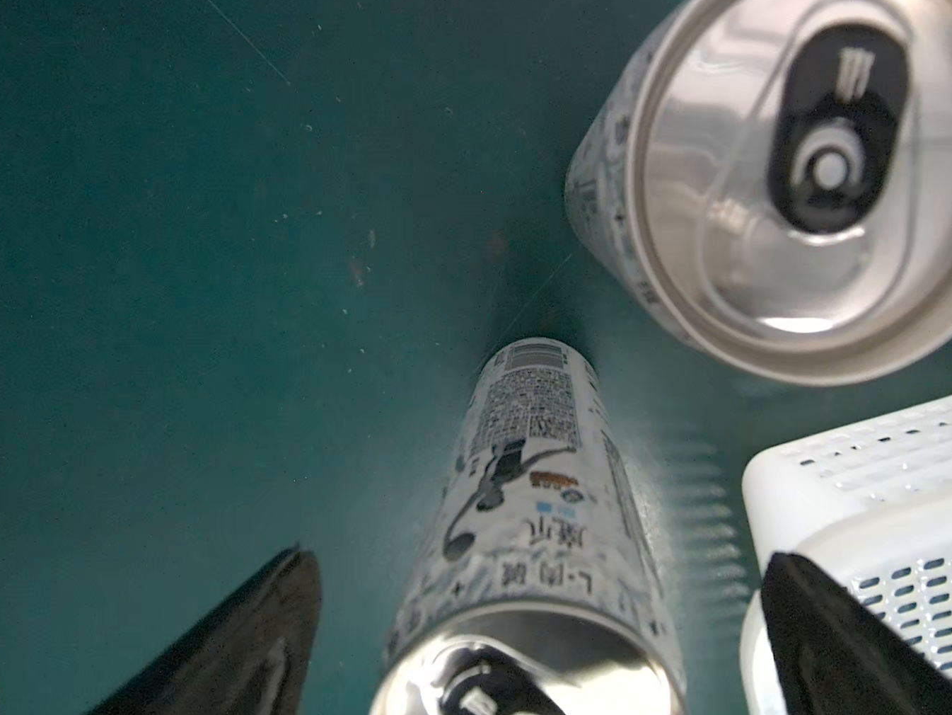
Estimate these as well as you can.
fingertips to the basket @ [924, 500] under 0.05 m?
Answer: no
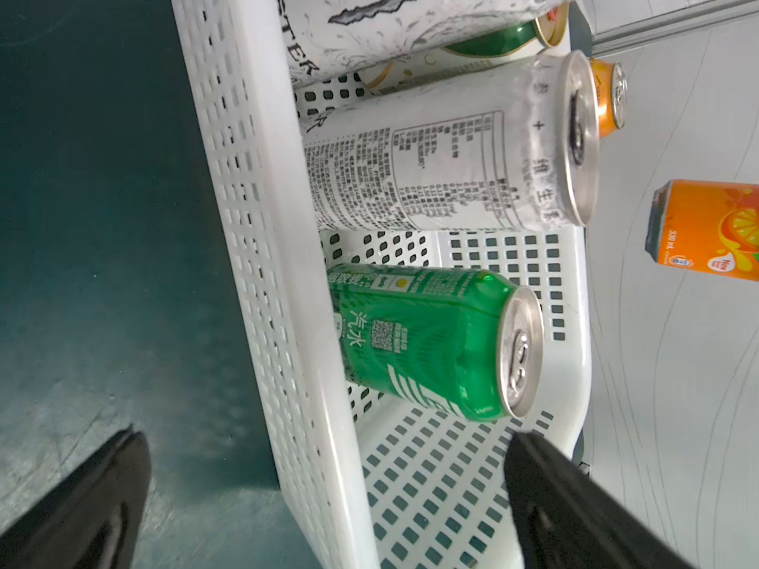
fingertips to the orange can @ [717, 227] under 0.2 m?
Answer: no
